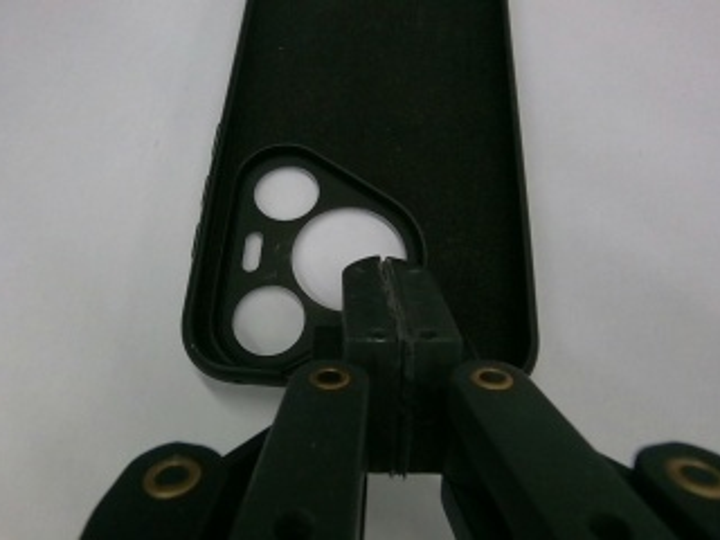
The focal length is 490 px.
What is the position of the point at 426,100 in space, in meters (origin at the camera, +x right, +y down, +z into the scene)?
(0.019, -0.050, 0.144)

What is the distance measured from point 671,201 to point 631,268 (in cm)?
2.5

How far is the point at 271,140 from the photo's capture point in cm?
13.8

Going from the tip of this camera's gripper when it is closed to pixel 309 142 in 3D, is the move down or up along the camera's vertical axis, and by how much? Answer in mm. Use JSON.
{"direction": "up", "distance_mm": 43}

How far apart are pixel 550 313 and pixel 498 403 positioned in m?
0.064

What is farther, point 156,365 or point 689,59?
point 689,59

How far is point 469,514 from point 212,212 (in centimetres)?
9.6

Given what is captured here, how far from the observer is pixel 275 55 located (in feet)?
0.494

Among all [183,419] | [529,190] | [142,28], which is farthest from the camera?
[142,28]

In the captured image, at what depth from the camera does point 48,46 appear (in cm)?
15.2

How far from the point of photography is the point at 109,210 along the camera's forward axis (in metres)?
0.130

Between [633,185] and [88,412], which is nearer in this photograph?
[88,412]

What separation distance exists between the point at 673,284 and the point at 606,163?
3.7cm

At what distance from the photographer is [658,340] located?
0.118 meters

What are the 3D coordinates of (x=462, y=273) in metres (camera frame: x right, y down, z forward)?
(0.025, 0.001, 0.123)

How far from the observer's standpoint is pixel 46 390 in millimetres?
112

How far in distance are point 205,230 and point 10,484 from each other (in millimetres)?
72

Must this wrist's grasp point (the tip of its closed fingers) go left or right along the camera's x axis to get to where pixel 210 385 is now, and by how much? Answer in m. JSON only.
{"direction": "left", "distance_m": 0.039}

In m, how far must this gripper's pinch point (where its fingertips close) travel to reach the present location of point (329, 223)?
0.028

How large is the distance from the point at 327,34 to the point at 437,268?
0.282 ft

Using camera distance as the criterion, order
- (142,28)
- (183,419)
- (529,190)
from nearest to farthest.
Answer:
(183,419)
(529,190)
(142,28)

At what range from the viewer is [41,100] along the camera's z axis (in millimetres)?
144

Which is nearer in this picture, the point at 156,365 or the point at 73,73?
the point at 156,365

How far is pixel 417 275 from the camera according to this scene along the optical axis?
0.094m

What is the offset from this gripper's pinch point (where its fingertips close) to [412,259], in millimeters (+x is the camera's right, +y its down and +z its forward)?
(9, -9, 11)

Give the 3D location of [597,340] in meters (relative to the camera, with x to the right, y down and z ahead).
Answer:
(0.056, 0.017, 0.118)

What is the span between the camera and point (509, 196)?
0.132m
